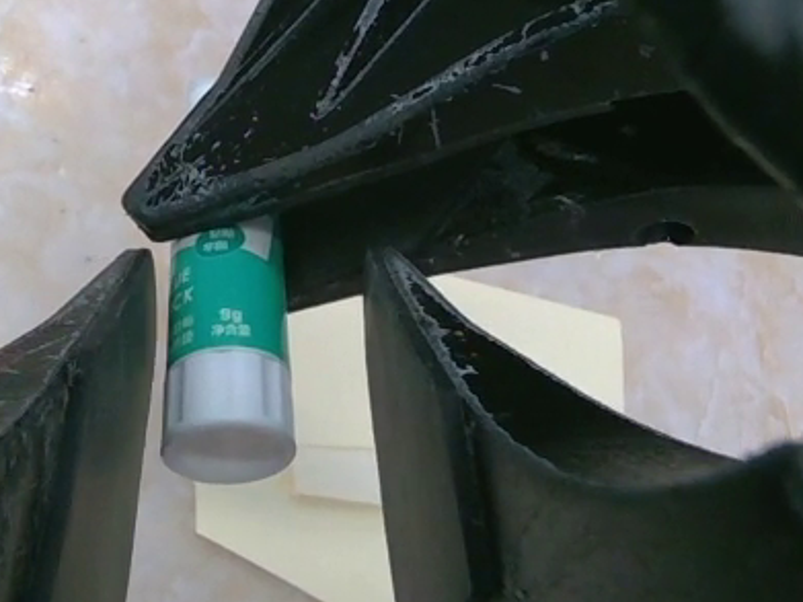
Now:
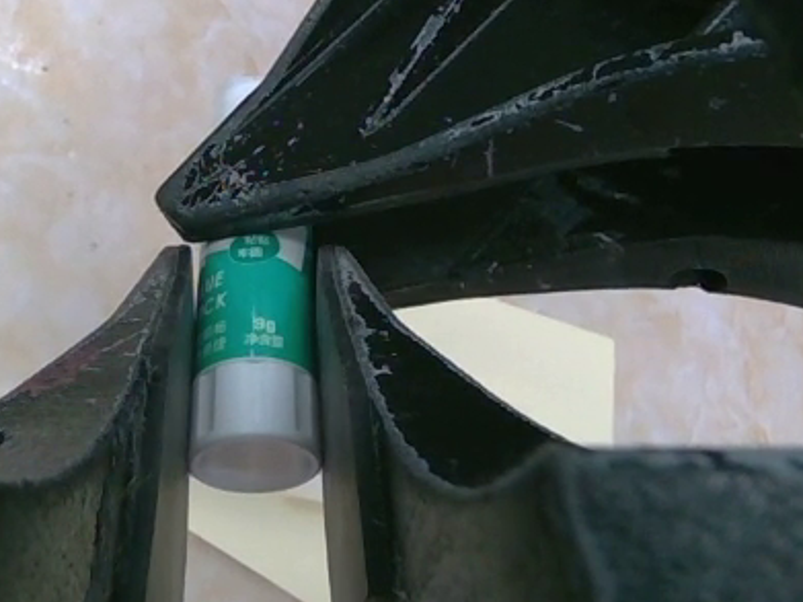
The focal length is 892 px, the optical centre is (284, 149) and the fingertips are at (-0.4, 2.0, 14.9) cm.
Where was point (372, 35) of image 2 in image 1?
[321, 23]
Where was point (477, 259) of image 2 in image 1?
[443, 234]
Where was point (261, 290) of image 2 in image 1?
[227, 282]
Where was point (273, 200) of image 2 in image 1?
[231, 192]
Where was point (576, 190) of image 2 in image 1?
[536, 156]
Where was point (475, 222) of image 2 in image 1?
[439, 198]
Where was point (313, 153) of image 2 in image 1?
[267, 142]
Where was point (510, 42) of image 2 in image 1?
[450, 14]
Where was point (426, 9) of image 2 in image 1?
out of view
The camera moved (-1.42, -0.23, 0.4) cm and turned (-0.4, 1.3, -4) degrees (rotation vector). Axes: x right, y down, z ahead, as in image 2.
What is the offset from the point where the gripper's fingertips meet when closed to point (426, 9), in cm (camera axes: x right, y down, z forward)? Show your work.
Match in image 1: out of view, so can't triangulate
Estimated depth ≈ 14.7 cm
Right of the camera = (x - centre x) · depth / focal length = (426 - 284) · 14.7 / 892 = 2.3 cm
Down from the camera = (y - centre y) · depth / focal length = (9 - 149) · 14.7 / 892 = -2.3 cm
From the fingertips = (right, down, depth) - fingertips = (2.3, -2.3, 14.7) - (-0.4, 2.0, 14.9) = (2.7, -4.3, -0.2) cm
Between the fingers? no
